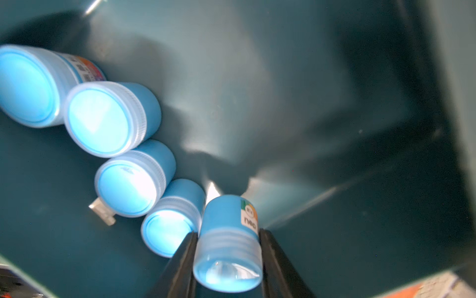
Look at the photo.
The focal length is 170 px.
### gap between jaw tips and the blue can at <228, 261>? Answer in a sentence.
Right now, the blue can at <228, 261> is 0.018 m from the gripper tips.

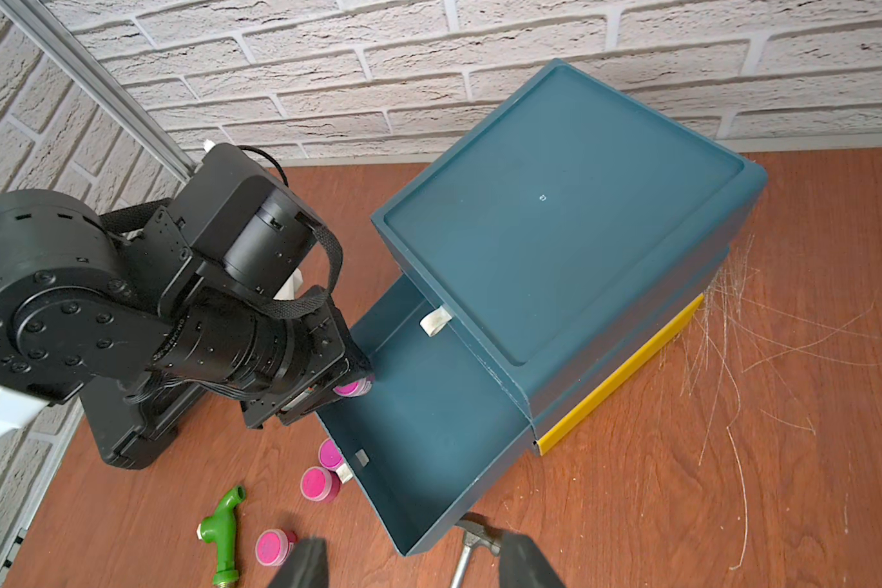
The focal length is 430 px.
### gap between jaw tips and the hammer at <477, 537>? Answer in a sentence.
Right now, the hammer at <477, 537> is 0.363 m from the gripper tips.

